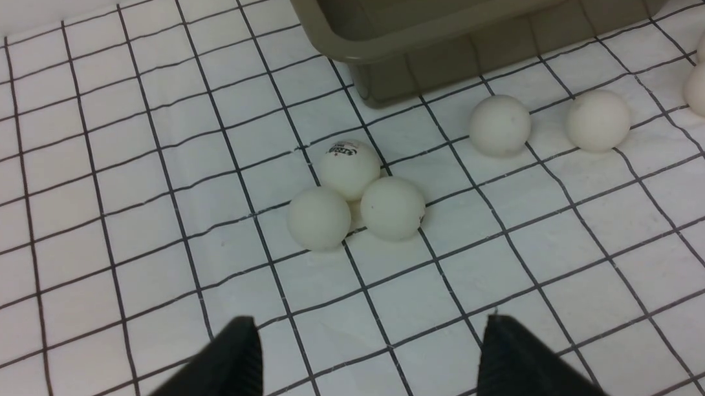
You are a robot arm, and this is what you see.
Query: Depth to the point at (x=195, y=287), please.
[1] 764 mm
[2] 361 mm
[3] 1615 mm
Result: 2
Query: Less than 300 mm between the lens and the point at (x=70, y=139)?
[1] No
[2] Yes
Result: 1
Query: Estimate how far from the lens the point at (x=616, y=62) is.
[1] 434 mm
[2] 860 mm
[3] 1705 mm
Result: 1
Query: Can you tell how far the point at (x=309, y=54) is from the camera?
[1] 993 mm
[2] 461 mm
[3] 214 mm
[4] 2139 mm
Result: 2
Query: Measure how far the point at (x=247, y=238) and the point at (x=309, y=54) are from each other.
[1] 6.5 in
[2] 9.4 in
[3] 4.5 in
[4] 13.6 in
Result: 1
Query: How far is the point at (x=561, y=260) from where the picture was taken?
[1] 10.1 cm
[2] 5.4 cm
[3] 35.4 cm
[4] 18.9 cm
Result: 3
